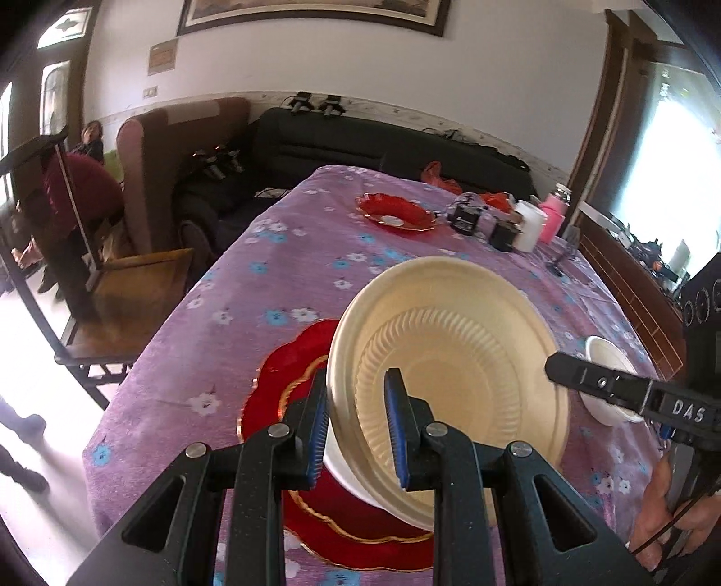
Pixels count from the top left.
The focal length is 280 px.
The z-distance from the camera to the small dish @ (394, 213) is twenty-two inches.
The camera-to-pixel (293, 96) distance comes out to fifty-four inches.
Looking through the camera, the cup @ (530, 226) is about twenty-one inches away.
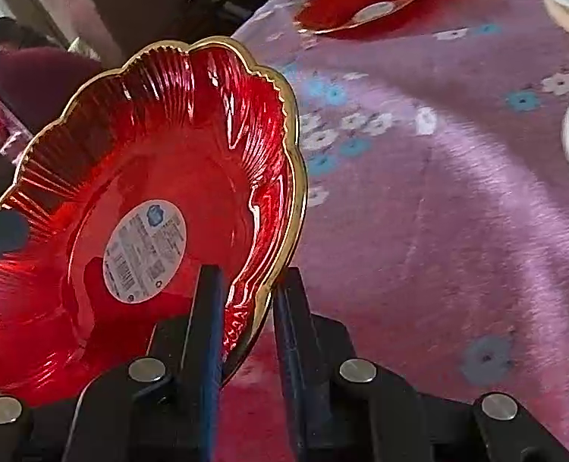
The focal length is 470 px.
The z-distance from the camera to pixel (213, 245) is seven inches.
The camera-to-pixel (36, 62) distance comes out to fifty-six inches.
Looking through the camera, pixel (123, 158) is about eight inches away.
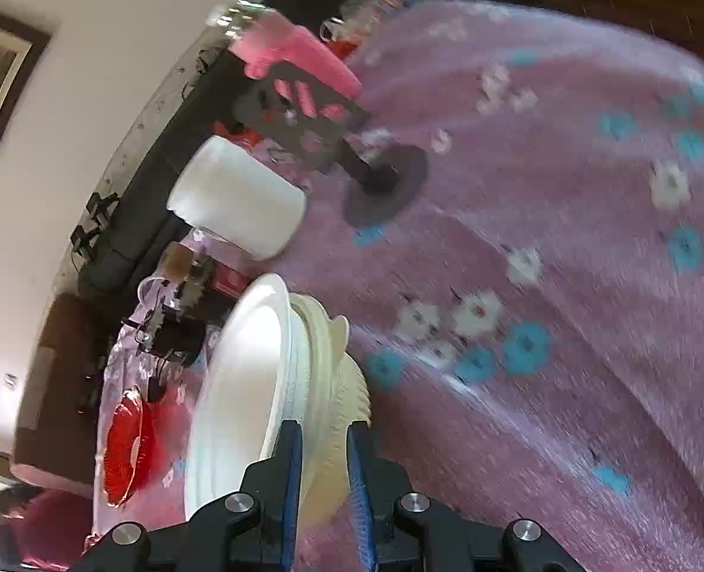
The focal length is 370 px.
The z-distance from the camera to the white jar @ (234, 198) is eleven inches.
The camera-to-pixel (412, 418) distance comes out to seven inches.
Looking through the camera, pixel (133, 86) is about forty-six inches away.
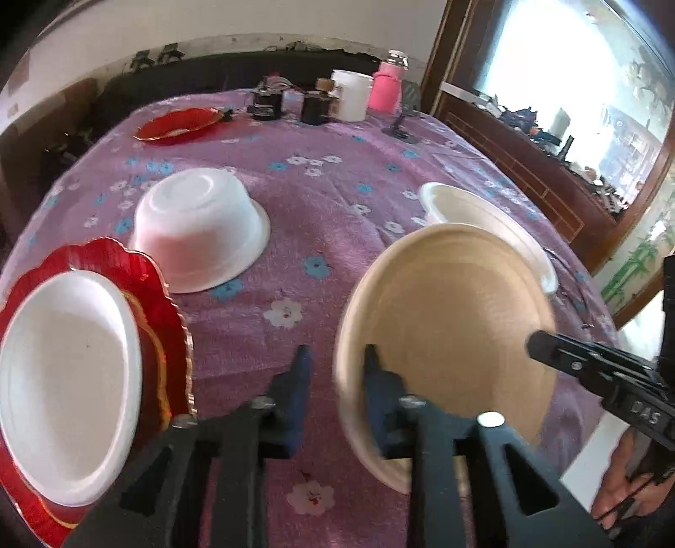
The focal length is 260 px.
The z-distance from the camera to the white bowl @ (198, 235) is six inches.
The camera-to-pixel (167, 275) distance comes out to six inches.
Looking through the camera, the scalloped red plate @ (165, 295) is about four inches away.
